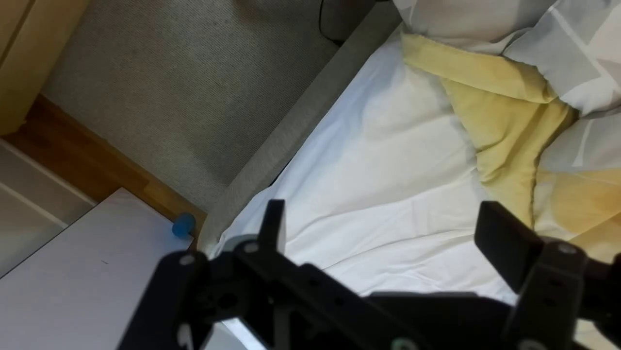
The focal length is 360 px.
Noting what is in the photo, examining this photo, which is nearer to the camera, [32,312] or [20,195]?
[32,312]

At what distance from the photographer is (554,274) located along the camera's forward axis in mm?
95

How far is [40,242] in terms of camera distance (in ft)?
3.53

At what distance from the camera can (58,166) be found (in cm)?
129.6

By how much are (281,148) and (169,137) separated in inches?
23.18

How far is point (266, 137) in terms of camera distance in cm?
130.8

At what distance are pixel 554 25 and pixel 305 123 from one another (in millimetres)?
555

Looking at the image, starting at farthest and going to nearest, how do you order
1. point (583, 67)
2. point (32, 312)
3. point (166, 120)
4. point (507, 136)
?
point (166, 120)
point (32, 312)
point (507, 136)
point (583, 67)

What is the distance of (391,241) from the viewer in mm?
695

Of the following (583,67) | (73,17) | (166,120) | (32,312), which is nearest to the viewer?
(583,67)

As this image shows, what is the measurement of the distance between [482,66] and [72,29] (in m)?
1.21

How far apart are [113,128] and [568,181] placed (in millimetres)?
1338

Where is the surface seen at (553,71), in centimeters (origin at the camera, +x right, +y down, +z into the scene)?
(32.9, -14.3, 48.5)

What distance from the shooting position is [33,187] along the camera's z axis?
119.7 centimetres

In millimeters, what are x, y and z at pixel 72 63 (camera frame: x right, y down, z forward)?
(-805, -377, 1195)

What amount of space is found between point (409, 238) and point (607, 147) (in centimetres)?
33.8

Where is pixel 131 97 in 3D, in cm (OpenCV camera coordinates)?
(-63.0, -27.4, 124.1)

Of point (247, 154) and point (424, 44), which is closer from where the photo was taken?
point (424, 44)

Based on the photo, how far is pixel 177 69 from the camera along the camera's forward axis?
1.21 metres

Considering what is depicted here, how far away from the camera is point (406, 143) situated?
24.67 inches

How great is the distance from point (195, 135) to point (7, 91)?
53.6 centimetres

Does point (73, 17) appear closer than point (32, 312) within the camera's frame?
No

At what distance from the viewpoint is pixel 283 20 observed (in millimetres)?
1164
